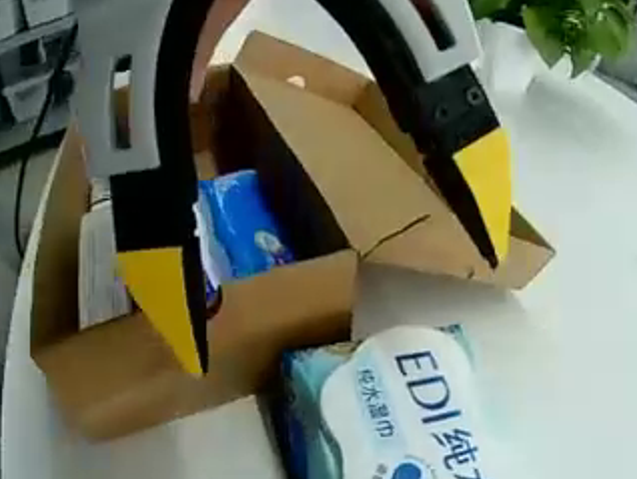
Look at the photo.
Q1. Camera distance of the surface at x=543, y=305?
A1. approx. 28.5 centimeters

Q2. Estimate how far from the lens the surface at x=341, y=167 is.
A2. approx. 30.9 centimeters

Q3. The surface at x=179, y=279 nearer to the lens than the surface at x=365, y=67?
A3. yes

